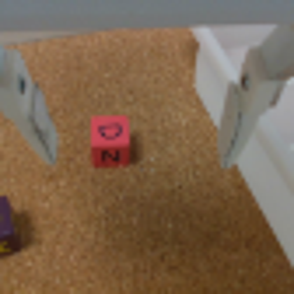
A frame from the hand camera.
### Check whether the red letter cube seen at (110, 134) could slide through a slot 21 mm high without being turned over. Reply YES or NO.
NO.

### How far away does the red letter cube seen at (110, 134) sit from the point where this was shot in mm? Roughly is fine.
340

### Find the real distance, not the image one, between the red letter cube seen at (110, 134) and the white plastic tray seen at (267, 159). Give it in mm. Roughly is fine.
140

